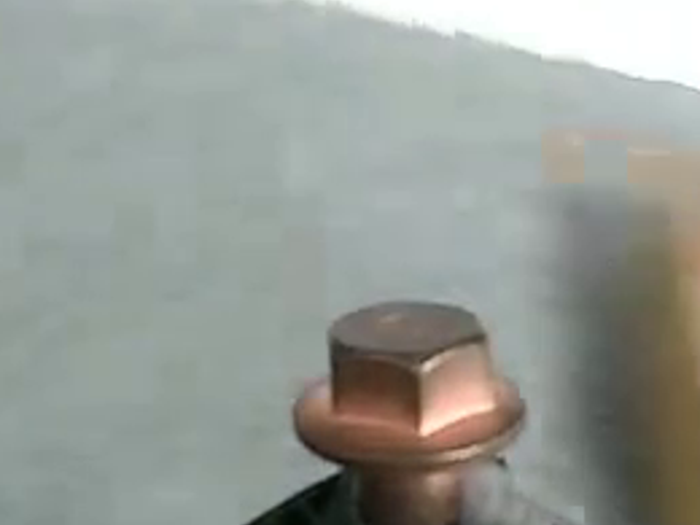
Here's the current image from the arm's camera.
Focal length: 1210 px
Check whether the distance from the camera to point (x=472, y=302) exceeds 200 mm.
yes
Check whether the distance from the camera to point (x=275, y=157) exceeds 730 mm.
no
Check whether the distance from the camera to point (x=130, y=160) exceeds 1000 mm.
no
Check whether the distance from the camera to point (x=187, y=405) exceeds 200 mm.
yes
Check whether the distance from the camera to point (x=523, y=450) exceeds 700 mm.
no
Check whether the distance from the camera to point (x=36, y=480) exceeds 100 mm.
yes
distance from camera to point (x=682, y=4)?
roughly 516 mm
